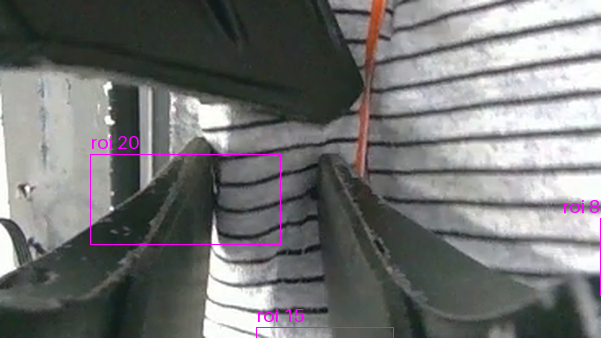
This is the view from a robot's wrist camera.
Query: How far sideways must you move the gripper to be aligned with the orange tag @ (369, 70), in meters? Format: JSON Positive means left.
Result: {"left_m": -0.026}
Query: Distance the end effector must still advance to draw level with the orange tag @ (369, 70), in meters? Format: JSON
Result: {"result_m": 0.019}
